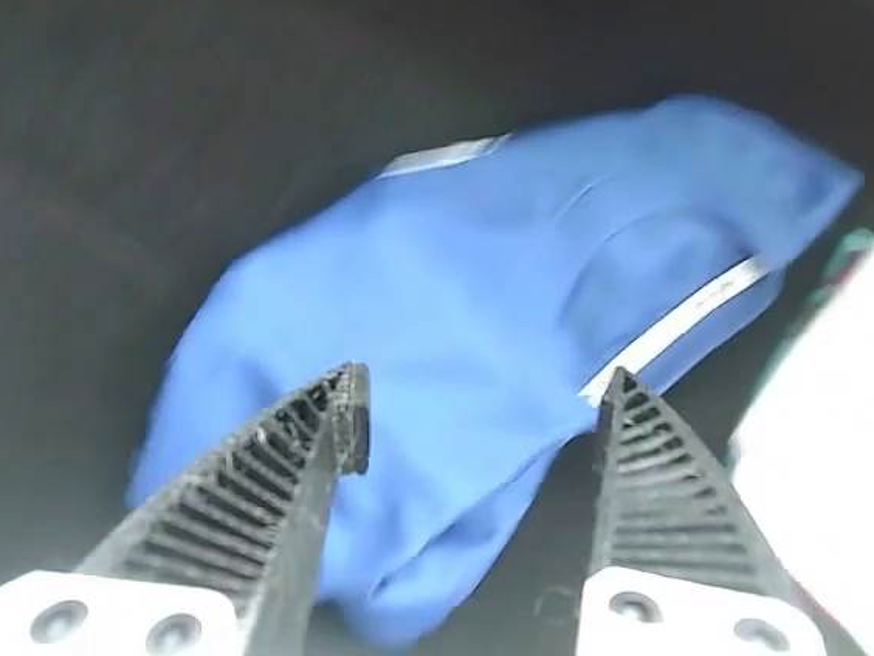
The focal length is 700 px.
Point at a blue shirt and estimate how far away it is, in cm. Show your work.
Pixel: (518, 286)
Edges: (352, 192), (583, 430)
Apparent size = sqrt((583 - 352)**2 + (430 - 192)**2) = 332 px
Actual size ~ 13.9 cm
Depth = focal length * actual size / apparent size = 700 * 13.9 / 332 = 29.3 cm
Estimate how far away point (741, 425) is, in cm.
27.8
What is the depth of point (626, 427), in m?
0.109
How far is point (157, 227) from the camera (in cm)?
33.3
